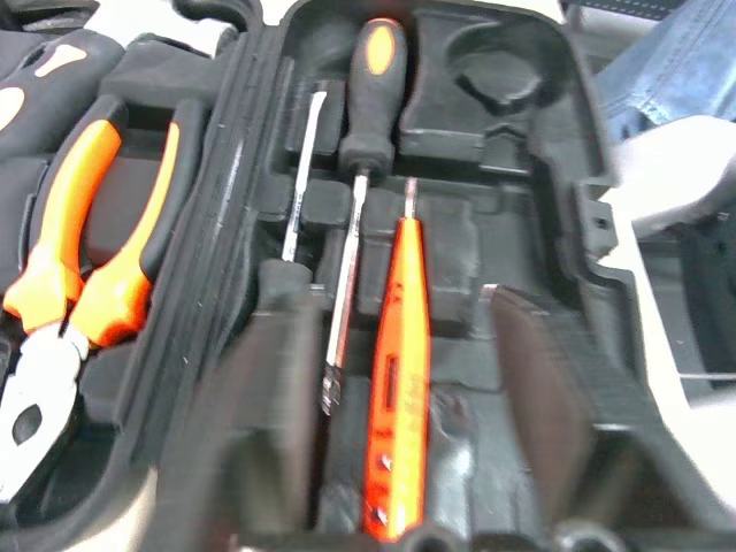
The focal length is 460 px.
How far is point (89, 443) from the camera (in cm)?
13.0
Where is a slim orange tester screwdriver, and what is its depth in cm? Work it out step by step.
Position in the image: (399, 368)
Edges: (374, 359), (430, 362)
Apparent span = √((430 − 374)² + (362 − 359)²) = 56 px
True span ≈ 1.8 cm
Distance from the camera = focal length × true span / apparent span = 460 × 1.8 / 56 = 14.8 cm
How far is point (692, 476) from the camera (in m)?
0.06
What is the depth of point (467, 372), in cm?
15.9
